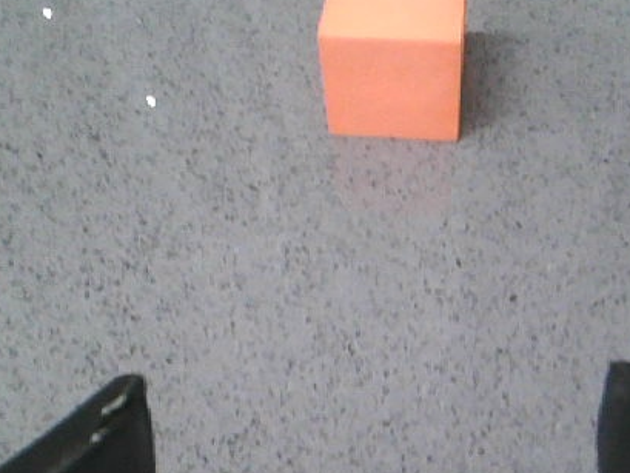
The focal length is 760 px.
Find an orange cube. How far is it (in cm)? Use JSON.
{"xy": [393, 23], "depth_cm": 32.1}
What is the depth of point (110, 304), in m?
0.312
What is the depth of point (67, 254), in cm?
32.8
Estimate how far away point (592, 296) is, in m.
0.307
